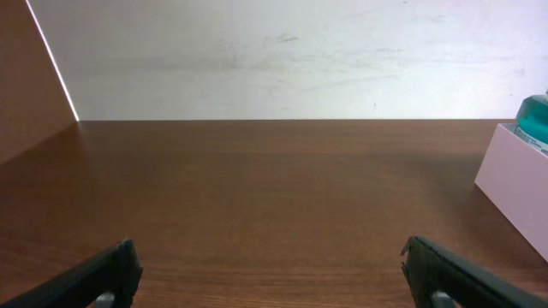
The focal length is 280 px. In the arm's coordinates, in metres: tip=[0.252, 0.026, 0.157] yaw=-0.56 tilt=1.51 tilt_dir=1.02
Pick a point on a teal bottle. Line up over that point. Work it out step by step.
Teal bottle: pixel (532, 118)
Where the gripper would land: below the image
Error right in the image: about 0.287 m
Error up in the image: about 0.224 m
Image right, in the arm's axes = (cos(yaw), sin(yaw)) = (cos(-0.56), sin(-0.56)) = (0.847, -0.531)
Image up, in the arm's axes = (-sin(yaw), cos(yaw)) = (0.531, 0.847)
Move = error right * image right + error up * image up = 0.287 * (0.847, -0.531) + 0.224 * (0.531, 0.847) = (0.362, 0.037) m
Target = tip + move = (0.252, 0.026) + (0.362, 0.037) = (0.614, 0.063) m
Distance to move = sqrt(0.362^2 + 0.037^2) = 0.364 m
Already lined up (within 0.02 m)? 0.364 >= 0.02, so no
